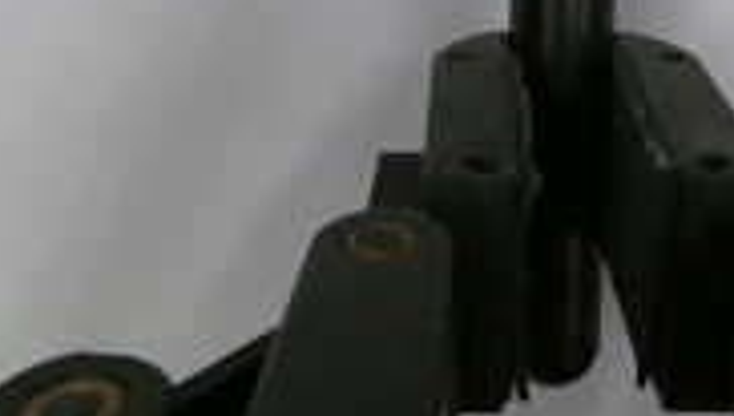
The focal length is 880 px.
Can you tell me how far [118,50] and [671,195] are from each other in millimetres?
85

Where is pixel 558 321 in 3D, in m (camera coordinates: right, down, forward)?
(0.021, 0.012, 0.095)

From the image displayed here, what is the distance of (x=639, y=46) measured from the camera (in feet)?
0.292

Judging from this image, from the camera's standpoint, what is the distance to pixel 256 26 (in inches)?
4.87

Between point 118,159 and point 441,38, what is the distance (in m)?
0.049

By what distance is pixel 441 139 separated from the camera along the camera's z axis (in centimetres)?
7.9

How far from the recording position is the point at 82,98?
0.129 metres

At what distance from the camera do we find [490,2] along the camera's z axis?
0.118 meters

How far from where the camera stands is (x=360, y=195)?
126 mm

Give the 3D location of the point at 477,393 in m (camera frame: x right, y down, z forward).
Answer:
(0.010, 0.016, 0.080)

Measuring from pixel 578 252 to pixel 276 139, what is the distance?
5.1cm

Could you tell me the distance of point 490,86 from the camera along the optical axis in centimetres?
8.6

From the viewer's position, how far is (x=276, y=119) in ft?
0.413

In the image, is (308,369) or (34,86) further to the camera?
(34,86)

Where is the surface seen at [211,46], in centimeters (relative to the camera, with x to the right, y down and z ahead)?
(-2.1, -2.3, 12.5)

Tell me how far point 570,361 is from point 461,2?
0.169 ft

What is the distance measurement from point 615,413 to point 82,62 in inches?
3.57

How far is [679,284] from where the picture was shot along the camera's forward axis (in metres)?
0.073

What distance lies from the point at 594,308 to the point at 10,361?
0.087 m
